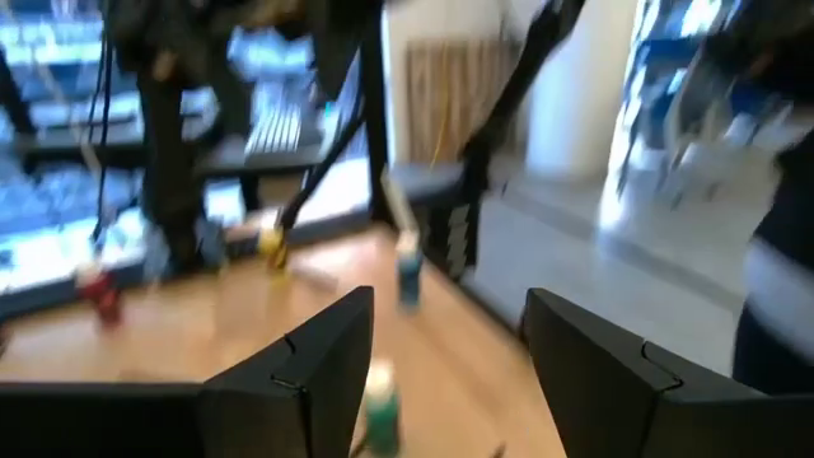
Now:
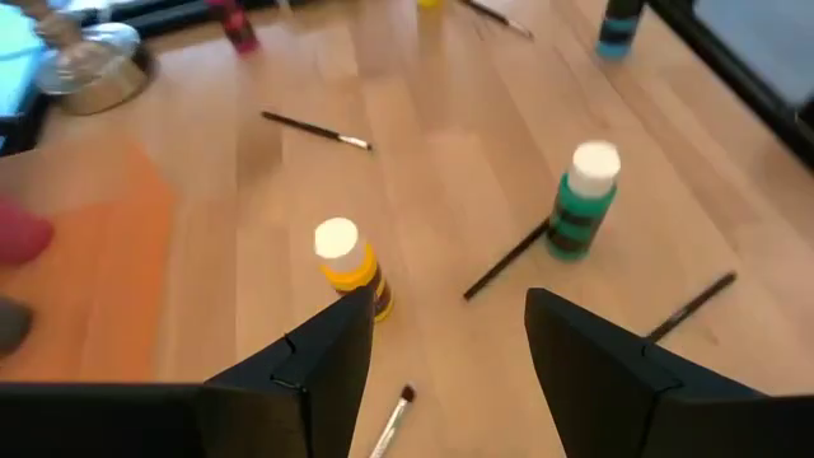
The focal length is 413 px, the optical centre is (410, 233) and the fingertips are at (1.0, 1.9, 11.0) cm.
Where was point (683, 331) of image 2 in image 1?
out of view
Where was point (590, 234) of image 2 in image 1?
[393, 432]
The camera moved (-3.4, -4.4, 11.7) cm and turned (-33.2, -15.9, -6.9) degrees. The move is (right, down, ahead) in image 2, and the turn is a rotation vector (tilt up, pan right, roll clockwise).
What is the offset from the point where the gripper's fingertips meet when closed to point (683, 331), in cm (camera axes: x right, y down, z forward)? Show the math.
Same point in image 1: out of view, so can't triangulate
Depth by eye: about 27.3 cm
Right of the camera: about 18.3 cm
Down from the camera: about 6.6 cm
From the fingertips = (right, down, depth) - fingertips = (18.3, 6.6, 27.3) - (1.0, 1.9, 11.0) = (17.3, 4.7, 16.3) cm
Would the fingertips close on that exact spot? no
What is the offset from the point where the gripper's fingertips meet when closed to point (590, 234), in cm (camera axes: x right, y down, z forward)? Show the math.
Same point in image 1: (393, 432)
Lens distortion: small
With the camera's turn undone = (393, 432) rotated by (33.2, 15.9, 6.9) degrees = (500, 183)
Disparity in x = 500 - 590 = -90 px
Pixels from centre = 500 - 410 = 90 px
Depth = (focal length * move right - pixels from centre * move ahead) / disparity = (413 * (-3.4) - 90 * 11.7) / (-90) = (-1404.2 - 1053) / (-90) = -2457.2 / (-90) = 27.3 cm
Right of the camera = (x - centre x) * depth / focal length = (590 - 410) * 27.3 / 413 = 11.9 cm
Down from the camera = (y - centre y) * depth / focal length = (234 - 233) * 27.3 / 413 = 0.1 cm
From the fingertips = (right, down, depth) - fingertips = (11.9, 0.1, 27.3) - (1.0, 1.9, 11.0) = (10.9, -1.8, 16.3) cm
Would the fingertips close on that exact spot? no
